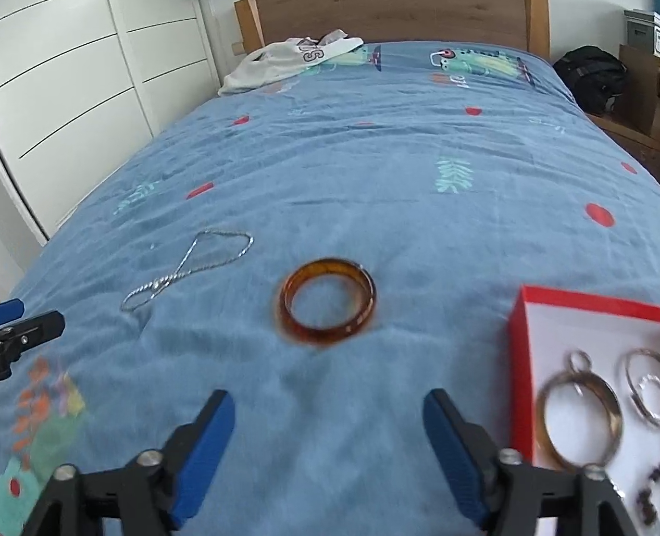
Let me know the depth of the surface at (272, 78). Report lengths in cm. Looks like 108.5 centimetres.
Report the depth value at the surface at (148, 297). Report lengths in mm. About 291 millimetres from the camera.
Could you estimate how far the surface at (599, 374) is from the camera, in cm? 16.3 centimetres from the camera.
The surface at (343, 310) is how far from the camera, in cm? About 24.0 centimetres from the camera.
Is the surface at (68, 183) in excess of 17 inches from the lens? Yes.
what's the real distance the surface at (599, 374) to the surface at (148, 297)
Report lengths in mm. I get 409 millimetres.
